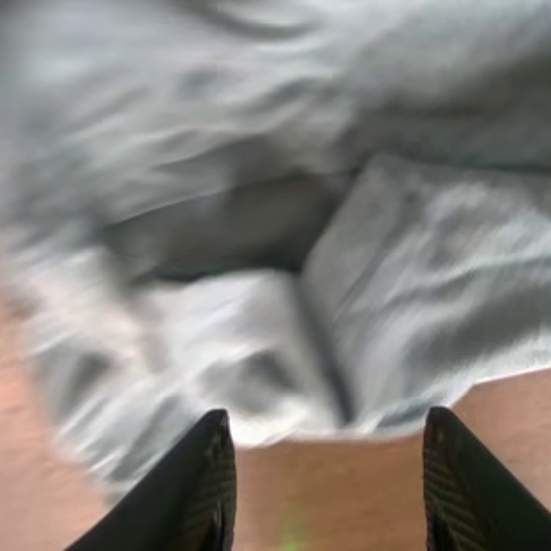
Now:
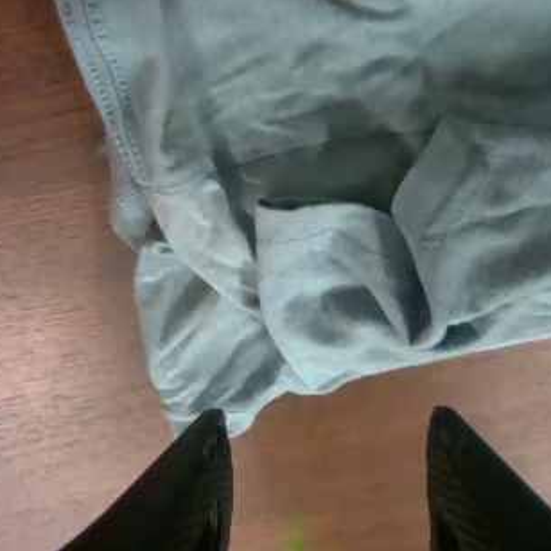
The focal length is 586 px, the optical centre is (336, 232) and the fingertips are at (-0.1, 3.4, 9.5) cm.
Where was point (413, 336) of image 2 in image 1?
[347, 417]
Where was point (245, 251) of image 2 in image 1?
[140, 326]
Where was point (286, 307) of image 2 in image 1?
[199, 378]
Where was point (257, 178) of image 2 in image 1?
[147, 236]
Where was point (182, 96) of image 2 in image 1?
[29, 149]
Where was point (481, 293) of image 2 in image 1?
[421, 374]
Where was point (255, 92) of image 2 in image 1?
[130, 135]
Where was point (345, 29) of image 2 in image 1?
[235, 53]
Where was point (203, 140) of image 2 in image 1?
[68, 200]
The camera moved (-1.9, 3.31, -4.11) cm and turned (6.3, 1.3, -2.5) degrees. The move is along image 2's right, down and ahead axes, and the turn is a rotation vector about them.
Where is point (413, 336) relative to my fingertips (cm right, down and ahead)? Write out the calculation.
In image 1: (347, 417)
Lens distortion: small
With the camera's turn undone = (347, 417) rotated by (-6.3, -1.3, 2.5) degrees = (324, 491)
Disparity in y = 491 - 336 = 155 px
Pixels from centre = 491 - 232 = 259 px
Depth = (focal length * move down - pixels from centre * move ahead) / disparity = (586 * 3.31 - 259 * (-4.11)) / 155 = (1939.66 - (-1064.49)) / 155 = 3004.15 / 155 = 19.4 cm
Right of the camera = (x - centre x) * depth / focal length = (413 - 336) * 19.4 / 586 = 2.5 cm
Down from the camera = (y - centre y) * depth / focal length = (336 - 232) * 19.4 / 586 = 3.4 cm
Offset = (right, down, depth) - fingertips = (2.5, 3.4, 19.4) - (-0.1, 3.4, 9.5) = (2.6, 0.0, 9.9) cm
Between the fingers? no
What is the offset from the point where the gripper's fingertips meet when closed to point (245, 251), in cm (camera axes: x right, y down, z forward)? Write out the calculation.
In image 1: (140, 326)
Lens distortion: small
With the camera's turn undone = (140, 326) rotated by (-6.3, -1.3, 2.5) degrees = (115, 385)
Disparity in y = 385 - 251 = 134 px
Pixels from centre = 385 - 232 = 153 px
Depth = (focal length * move down - pixels from centre * move ahead) / disparity = (586 * 3.31 - 153 * (-4.11)) / 134 = (1939.66 - (-628.83)) / 134 = 2568.49 / 134 = 19.2 cm
Right of the camera = (x - centre x) * depth / focal length = (245 - 336) * 19.2 / 586 = -3.0 cm
Down from the camera = (y - centre y) * depth / focal length = (251 - 232) * 19.2 / 586 = 0.6 cm
Offset = (right, down, depth) - fingertips = (-3.0, 0.6, 19.2) - (-0.1, 3.4, 9.5) = (-2.9, -2.8, 9.7) cm
Between the fingers? no
